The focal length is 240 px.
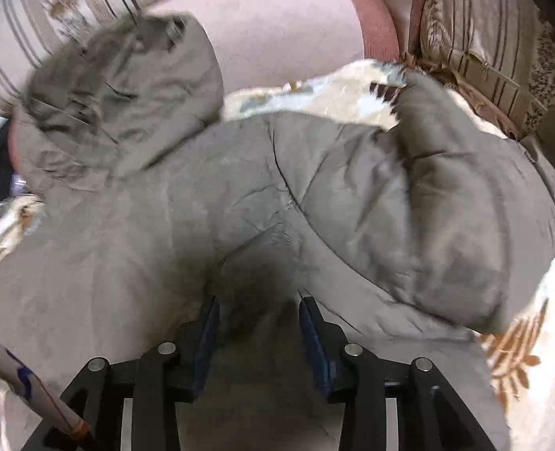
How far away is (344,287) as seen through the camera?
0.136 metres

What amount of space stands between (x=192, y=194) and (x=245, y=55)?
254mm

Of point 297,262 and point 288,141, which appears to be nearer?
point 297,262

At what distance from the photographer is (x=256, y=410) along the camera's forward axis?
0.337ft

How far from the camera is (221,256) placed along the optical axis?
16.2cm

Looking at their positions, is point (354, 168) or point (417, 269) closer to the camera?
point (417, 269)

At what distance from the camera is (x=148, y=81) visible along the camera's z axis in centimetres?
24.1

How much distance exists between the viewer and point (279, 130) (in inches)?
8.32

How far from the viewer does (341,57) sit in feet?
1.075

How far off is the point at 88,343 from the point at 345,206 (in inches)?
8.95

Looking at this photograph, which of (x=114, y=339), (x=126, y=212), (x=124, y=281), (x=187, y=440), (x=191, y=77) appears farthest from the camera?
(x=191, y=77)

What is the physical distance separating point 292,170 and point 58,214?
0.947ft

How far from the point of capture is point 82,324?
5.73 inches

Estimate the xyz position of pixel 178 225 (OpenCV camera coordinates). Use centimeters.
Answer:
(-7.9, -0.1, 18.2)

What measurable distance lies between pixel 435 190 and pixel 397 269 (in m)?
0.050

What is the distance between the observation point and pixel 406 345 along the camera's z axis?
0.107 metres

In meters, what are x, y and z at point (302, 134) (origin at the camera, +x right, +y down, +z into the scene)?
(0.023, -0.080, 0.202)

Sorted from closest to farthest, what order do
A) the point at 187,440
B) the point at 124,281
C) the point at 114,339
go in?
the point at 187,440 < the point at 114,339 < the point at 124,281

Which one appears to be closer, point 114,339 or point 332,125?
point 114,339

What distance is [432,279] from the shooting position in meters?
0.110

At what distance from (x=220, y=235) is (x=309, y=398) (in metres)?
0.123

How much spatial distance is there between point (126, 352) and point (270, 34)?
1.380 feet

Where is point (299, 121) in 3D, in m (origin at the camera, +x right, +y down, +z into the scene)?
(0.022, -0.097, 0.212)
